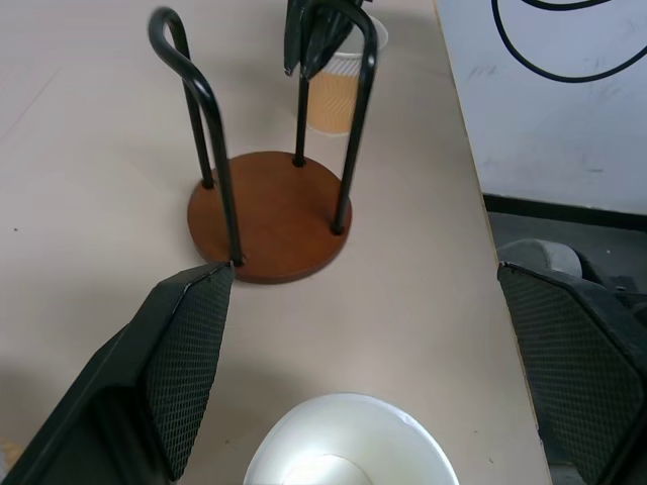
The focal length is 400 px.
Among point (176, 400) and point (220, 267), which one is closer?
point (176, 400)

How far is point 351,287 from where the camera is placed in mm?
270

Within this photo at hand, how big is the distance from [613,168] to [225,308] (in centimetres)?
118.3

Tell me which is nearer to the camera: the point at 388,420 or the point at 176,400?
the point at 176,400

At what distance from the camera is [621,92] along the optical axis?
84.1 cm

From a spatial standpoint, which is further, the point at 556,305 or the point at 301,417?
the point at 301,417

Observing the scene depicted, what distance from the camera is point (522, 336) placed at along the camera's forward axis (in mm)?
92

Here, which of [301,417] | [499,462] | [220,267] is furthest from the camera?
[499,462]

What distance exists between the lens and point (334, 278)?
27.2 centimetres

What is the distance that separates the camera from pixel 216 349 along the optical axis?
3.55 inches

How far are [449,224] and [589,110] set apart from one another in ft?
2.651

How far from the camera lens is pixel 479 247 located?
0.982ft

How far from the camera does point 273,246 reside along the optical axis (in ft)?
0.837

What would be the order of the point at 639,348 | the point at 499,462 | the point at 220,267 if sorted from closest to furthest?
the point at 639,348 < the point at 220,267 < the point at 499,462

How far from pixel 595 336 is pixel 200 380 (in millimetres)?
73

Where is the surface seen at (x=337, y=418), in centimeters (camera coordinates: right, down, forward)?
(0.5, 6.8, 15.4)

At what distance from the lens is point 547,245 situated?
40.9 centimetres

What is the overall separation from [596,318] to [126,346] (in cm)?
7.8

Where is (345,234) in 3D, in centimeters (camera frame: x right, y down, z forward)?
(1.4, -0.6, 26.9)

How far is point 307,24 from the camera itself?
0.190 m

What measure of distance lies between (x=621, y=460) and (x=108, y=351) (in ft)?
0.273

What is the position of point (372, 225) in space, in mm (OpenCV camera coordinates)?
(37, -14, 300)

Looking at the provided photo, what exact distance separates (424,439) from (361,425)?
0.026 metres
